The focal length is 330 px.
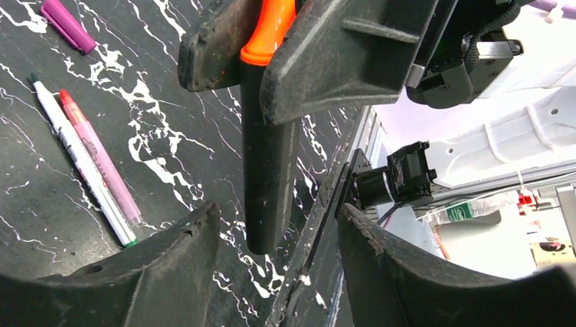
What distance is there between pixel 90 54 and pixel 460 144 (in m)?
0.451

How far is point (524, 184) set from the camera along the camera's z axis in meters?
0.755

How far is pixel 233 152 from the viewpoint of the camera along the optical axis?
358 millimetres

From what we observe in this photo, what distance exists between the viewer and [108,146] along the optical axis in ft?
0.804

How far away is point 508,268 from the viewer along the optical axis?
2.481m

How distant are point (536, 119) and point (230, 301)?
403 millimetres

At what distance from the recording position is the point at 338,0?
0.269 feet

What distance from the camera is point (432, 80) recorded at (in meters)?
0.241

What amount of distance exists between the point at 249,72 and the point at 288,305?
1.077 ft

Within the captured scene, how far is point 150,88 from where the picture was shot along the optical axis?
292 millimetres

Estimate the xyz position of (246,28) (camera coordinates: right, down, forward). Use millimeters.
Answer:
(-11, -36, 88)

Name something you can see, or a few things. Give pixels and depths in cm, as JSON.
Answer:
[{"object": "marbled mat", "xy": [11, 211], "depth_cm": 18.6}, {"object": "stubby magenta cap", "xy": [67, 25], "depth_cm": 23.6}]

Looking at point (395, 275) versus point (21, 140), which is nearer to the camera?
point (395, 275)

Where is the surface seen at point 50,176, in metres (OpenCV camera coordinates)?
(-0.152, 0.008, 0.207)

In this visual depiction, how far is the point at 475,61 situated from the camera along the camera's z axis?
235 millimetres

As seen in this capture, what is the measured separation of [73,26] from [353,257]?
25.6 centimetres

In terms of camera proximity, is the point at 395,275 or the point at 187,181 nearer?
the point at 395,275

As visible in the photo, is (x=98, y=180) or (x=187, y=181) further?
(x=187, y=181)
